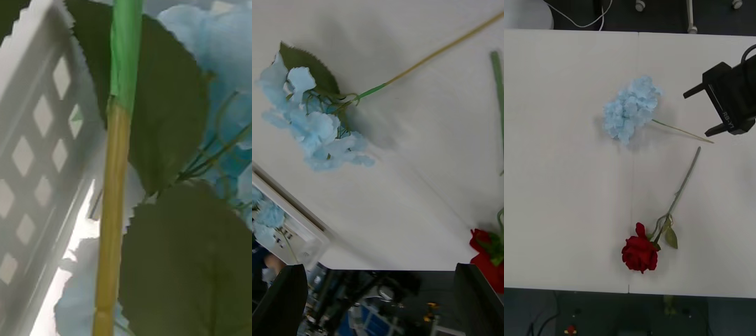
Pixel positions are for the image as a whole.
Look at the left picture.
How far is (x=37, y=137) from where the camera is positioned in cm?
26.4

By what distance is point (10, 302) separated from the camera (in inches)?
10.90

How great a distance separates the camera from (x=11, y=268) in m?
0.270

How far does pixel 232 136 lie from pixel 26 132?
10.8 cm

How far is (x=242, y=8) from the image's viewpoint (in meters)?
0.239

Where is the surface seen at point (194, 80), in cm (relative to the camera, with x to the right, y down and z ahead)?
(3.0, -3.8, 23.0)

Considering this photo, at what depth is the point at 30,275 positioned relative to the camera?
11.34 inches

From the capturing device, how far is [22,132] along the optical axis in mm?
247

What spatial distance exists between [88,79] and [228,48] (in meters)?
0.097

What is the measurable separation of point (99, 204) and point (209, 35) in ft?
0.400

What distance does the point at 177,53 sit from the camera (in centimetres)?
22.6

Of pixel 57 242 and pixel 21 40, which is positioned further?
pixel 57 242

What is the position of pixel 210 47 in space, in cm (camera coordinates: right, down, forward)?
(3.9, -5.5, 24.3)

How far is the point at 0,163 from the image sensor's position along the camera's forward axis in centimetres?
23.4

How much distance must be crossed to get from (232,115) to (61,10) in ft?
0.335

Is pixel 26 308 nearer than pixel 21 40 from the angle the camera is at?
No
